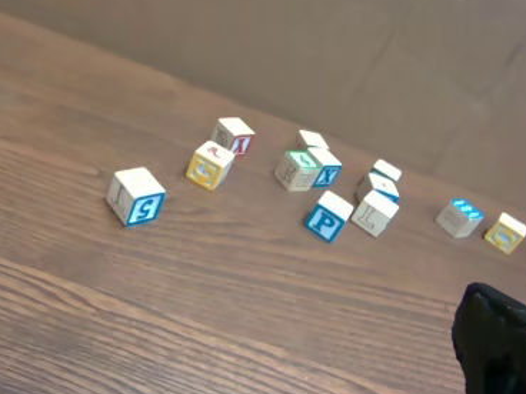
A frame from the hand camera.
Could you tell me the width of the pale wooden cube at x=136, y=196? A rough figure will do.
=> The pale wooden cube at x=136, y=196: about 4 centimetres.
